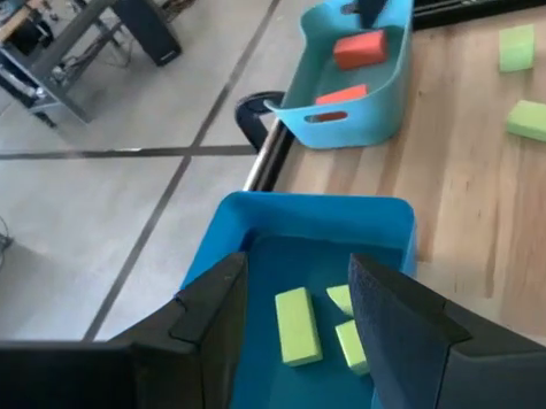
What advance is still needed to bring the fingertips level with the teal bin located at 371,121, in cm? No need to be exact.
29 centimeters from the fingertips.
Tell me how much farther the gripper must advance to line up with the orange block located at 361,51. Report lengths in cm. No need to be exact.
The orange block located at 361,51 is 41 centimeters ahead.
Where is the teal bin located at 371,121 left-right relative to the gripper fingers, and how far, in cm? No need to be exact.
From here, 9 centimeters right.
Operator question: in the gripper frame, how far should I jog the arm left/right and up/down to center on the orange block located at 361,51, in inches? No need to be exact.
Go 4 inches right and 3 inches up.
